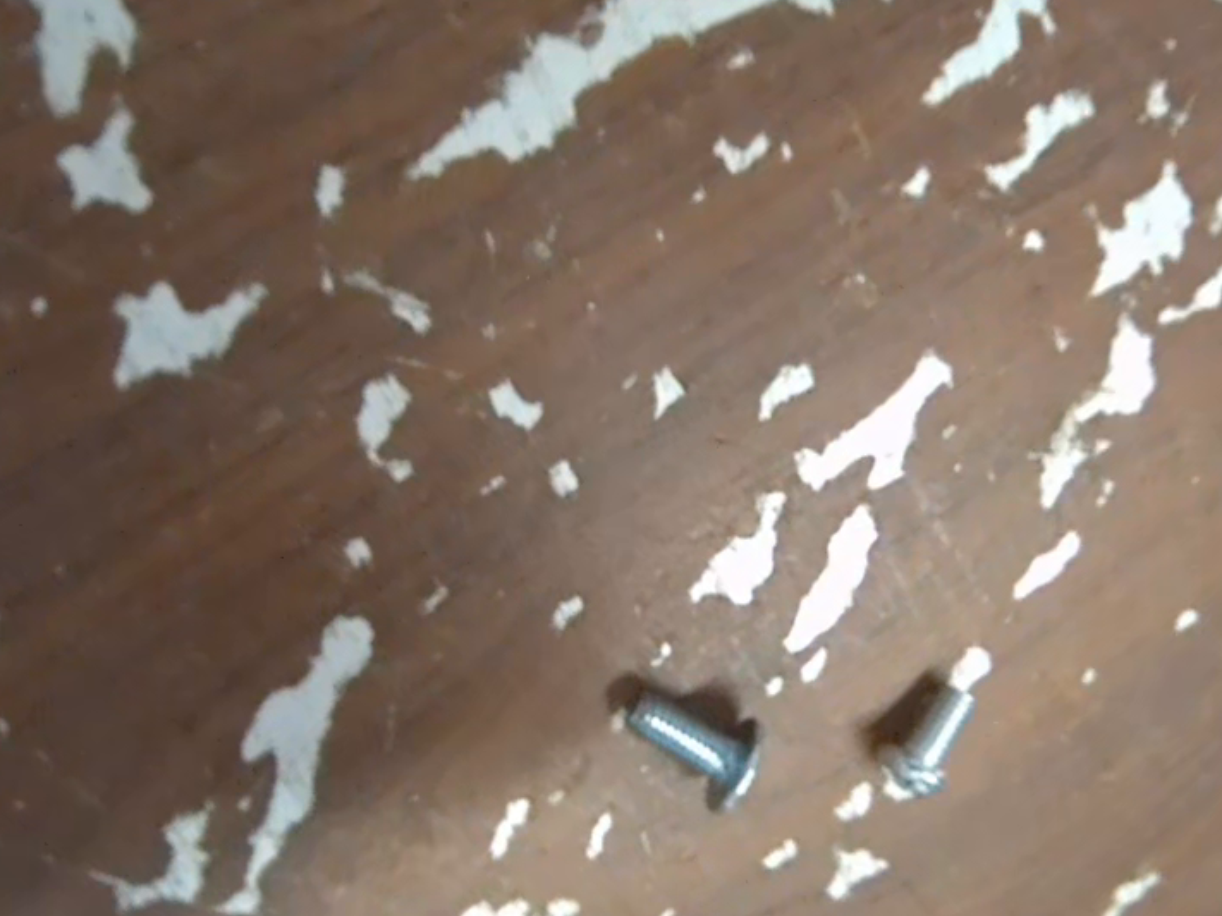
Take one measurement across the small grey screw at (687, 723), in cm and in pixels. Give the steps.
True size ≈ 1.6 cm
Opposite edges: (652, 691), (751, 781)
Size in the image = √((751 - 652)² + (781 - 691)²) = 134 px
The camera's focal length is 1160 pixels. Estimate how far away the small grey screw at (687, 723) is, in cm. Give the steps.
Distance from the camera = focal length × true size / size in the image = 1160 × 1.6 / 134 = 13.9 cm
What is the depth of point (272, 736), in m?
0.13
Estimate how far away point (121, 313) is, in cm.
11.2
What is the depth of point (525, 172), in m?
0.12
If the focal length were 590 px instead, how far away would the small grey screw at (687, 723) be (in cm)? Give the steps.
Distance from the camera = focal length × true size / size in the image = 590 × 1.6 / 134 = 7.0 cm
